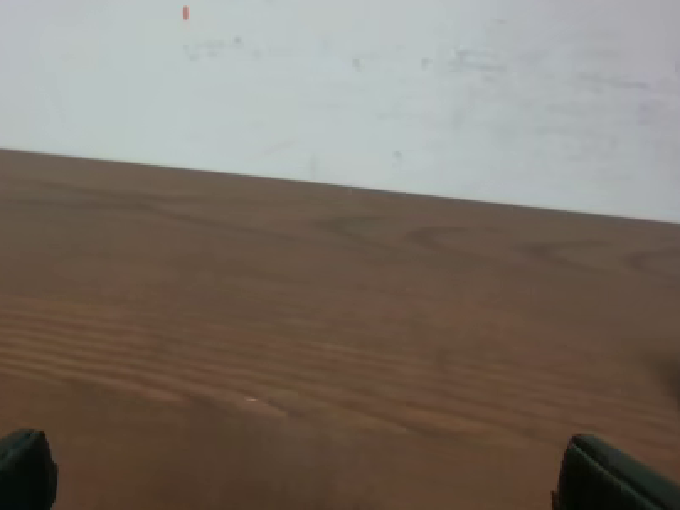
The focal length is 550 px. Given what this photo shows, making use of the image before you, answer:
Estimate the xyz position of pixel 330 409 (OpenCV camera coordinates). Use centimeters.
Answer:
(-0.6, 9.3, 32.8)

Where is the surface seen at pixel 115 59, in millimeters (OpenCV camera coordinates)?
(-239, -207, 568)

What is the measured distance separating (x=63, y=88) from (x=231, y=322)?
1.245ft

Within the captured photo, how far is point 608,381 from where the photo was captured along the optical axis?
381 mm

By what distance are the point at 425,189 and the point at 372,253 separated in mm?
164

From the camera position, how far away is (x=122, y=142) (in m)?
0.615

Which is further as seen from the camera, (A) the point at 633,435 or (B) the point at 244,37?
(B) the point at 244,37

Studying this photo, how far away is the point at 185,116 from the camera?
597 mm

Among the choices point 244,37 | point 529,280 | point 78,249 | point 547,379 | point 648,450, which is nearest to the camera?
point 648,450

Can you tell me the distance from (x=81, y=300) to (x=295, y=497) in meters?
0.224

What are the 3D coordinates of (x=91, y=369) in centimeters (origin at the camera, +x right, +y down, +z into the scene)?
(-15.7, 7.2, 33.2)

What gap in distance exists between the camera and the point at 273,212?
549 millimetres

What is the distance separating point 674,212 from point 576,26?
24.3 centimetres

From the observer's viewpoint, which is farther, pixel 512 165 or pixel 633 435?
pixel 512 165

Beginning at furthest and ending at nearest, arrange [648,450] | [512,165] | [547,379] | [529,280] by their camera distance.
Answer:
[512,165] > [529,280] > [547,379] > [648,450]

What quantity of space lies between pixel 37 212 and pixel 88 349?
0.218 m

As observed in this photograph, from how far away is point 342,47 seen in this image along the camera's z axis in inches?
21.90

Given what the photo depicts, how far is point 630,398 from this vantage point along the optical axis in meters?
0.369

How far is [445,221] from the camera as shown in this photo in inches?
22.58

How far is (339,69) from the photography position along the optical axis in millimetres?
568

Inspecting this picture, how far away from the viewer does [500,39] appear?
548mm

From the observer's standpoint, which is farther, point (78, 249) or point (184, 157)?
point (184, 157)

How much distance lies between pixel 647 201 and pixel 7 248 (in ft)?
2.122
